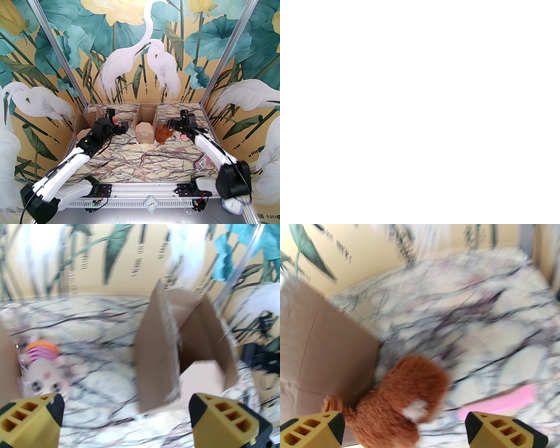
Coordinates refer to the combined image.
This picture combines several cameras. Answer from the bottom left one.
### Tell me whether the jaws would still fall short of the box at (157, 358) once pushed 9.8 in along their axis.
No

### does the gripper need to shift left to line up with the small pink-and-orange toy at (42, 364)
Yes

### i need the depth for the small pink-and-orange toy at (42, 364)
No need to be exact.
Roughly 10 in

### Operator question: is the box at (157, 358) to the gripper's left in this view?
No

